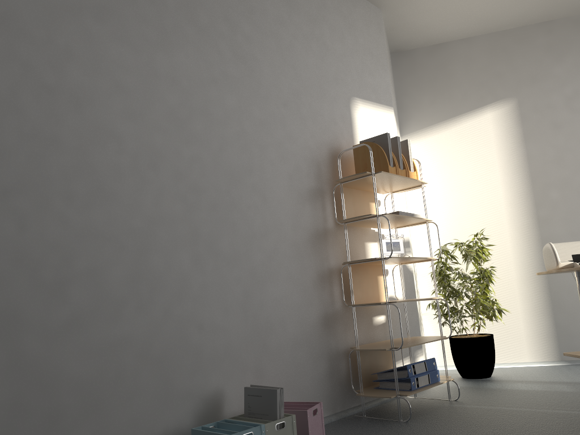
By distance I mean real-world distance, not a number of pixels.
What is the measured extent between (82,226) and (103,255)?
0.14 m

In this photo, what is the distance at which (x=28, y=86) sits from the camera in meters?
1.92

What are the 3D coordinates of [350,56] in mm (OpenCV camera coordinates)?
(445, -1174, 3672)

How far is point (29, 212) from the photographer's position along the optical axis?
6.06 ft

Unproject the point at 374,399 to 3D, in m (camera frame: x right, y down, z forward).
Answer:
(0.53, 1.15, 3.16)

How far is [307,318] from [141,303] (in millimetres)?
1047

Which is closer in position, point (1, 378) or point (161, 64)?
point (1, 378)

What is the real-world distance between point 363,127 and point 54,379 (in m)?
2.59

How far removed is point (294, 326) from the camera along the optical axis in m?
2.75

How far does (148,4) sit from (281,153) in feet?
3.41

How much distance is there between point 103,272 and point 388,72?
115 inches

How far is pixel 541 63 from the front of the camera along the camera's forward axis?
4.50 metres

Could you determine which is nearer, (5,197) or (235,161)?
(5,197)

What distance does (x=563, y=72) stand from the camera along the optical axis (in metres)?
4.43

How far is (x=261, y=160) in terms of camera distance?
2.80 meters

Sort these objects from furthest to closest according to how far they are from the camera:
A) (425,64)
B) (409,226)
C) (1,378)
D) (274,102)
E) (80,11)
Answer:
1. (425,64)
2. (409,226)
3. (274,102)
4. (80,11)
5. (1,378)

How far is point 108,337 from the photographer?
1.98m

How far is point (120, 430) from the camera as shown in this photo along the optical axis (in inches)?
76.9

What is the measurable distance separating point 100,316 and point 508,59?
4203mm

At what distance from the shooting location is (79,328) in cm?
191

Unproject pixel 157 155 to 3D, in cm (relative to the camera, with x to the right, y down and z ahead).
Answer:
(-61, -28, 230)

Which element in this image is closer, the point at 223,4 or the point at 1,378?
the point at 1,378

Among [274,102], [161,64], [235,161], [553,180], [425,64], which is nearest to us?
[161,64]
